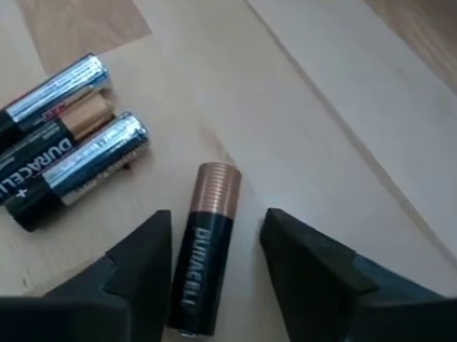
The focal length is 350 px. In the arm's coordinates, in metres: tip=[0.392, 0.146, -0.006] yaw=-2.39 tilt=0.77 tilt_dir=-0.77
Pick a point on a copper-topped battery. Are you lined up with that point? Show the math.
Copper-topped battery: at (217, 181)
Spot straight below the gripper: (218, 226)
Error right in the picture ~ 0.000 m
Error up in the picture ~ 0.013 m
Picture right, in the arm's axes = (cos(yaw), sin(yaw)) = (cos(-2.39), sin(-2.39)) = (-0.731, -0.683)
Picture up, in the arm's axes = (-sin(yaw), cos(yaw)) = (0.683, -0.731)
Move = error right * picture right + error up * picture up = 0.000 * (-0.731, -0.683) + 0.013 * (0.683, -0.731) = (0.009, -0.010) m
New position = tip + move = (0.392, 0.146) + (0.009, -0.010) = (0.401, 0.136) m
Distance to move = sqrt(0.009**2 + (-0.010)**2) = 0.013 m
Lined up (within 0.02 m)? 0.013 < 0.02, so yes
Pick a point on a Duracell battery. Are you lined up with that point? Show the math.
Duracell battery: at (80, 80)
Spot straight below the gripper: (218, 226)
Error right in the picture ~ -0.046 m
Error up in the picture ~ 0.049 m
Picture right, in the arm's axes = (cos(yaw), sin(yaw)) = (cos(-2.39), sin(-2.39)) = (-0.731, -0.683)
Picture up, in the arm's axes = (-sin(yaw), cos(yaw)) = (0.683, -0.731)
Move = error right * picture right + error up * picture up = -0.046 * (-0.731, -0.683) + 0.049 * (0.683, -0.731) = (0.067, -0.004) m
New position = tip + move = (0.392, 0.146) + (0.067, -0.004) = (0.459, 0.142) m
Distance to move = sqrt(0.067**2 + (-0.004)**2) = 0.067 m
Lined up (within 0.02 m)? 0.067 >= 0.02, so no
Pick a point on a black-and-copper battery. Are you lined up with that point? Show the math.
Black-and-copper battery: at (200, 267)
Spot straight below the gripper: (218, 226)
Error right in the picture ~ -0.007 m
Error up in the picture ~ -0.013 m
Picture right, in the arm's axes = (cos(yaw), sin(yaw)) = (cos(-2.39), sin(-2.39)) = (-0.731, -0.683)
Picture up, in the arm's axes = (-sin(yaw), cos(yaw)) = (0.683, -0.731)
Move = error right * picture right + error up * picture up = -0.007 * (-0.731, -0.683) + (-0.013) * (0.683, -0.731) = (-0.004, 0.014) m
New position = tip + move = (0.392, 0.146) + (-0.004, 0.014) = (0.388, 0.160) m
Distance to move = sqrt((-0.004)**2 + 0.014**2) = 0.015 m
Lined up (within 0.02 m)? 0.015 < 0.02, so yes
